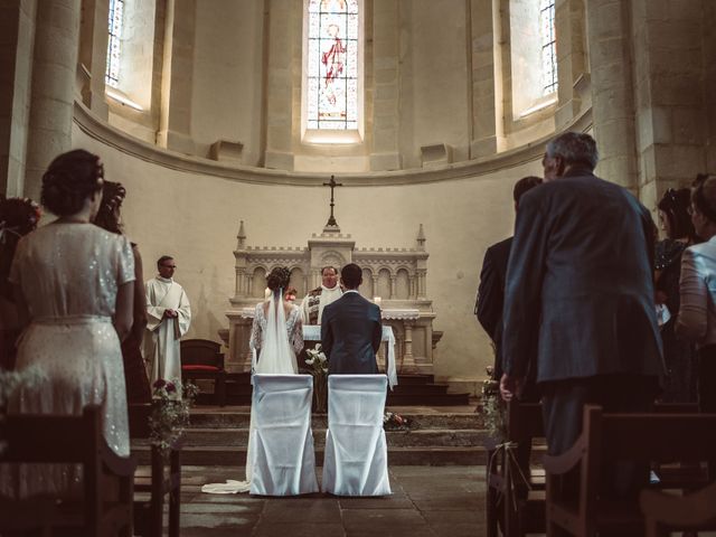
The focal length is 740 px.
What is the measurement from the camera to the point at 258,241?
45.7 feet

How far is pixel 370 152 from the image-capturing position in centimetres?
1487

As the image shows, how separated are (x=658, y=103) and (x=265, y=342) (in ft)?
16.3

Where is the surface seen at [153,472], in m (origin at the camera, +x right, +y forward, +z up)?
(-0.83, 3.02, -0.83)

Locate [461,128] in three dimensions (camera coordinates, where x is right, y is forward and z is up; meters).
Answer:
(2.01, 14.36, 2.73)

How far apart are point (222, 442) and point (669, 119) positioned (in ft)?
19.1

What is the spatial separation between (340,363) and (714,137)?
4.94m

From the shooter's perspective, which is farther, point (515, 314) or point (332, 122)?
point (332, 122)

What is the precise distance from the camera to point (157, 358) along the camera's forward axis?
27.2ft

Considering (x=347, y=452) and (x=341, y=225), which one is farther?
(x=341, y=225)

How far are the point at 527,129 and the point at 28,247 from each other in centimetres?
1198

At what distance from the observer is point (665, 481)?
11.1 feet

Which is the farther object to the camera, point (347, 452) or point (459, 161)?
point (459, 161)

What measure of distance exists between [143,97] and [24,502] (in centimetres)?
1281

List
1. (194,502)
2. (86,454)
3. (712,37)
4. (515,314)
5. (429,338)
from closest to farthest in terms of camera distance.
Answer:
(86,454) < (515,314) < (194,502) < (712,37) < (429,338)

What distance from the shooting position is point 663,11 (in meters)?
8.11

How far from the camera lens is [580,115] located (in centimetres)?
1146

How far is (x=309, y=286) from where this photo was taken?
1134 centimetres

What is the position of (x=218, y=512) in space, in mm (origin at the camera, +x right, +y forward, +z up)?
(-871, 4625, -1529)

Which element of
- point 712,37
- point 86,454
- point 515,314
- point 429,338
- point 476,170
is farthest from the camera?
point 476,170

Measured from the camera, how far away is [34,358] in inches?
105

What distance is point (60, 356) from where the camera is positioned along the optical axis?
2.68 m

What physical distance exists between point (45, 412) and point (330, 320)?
3.29 metres
